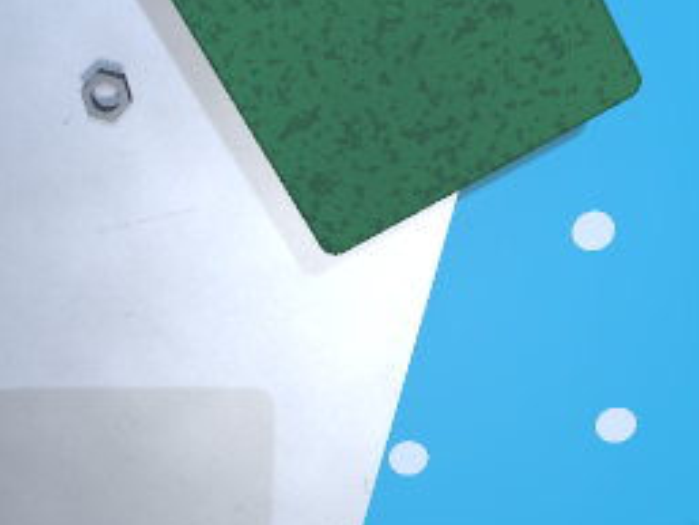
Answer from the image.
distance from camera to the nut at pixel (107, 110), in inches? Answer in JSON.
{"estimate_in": 12.8}

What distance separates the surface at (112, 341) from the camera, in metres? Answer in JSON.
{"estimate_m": 0.348}

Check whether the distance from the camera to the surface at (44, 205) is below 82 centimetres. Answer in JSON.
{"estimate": true}

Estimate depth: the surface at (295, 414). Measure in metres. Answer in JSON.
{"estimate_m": 0.356}

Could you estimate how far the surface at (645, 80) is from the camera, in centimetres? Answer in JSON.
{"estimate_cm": 33.3}

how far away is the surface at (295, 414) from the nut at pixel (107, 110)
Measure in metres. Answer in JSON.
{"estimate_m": 0.085}

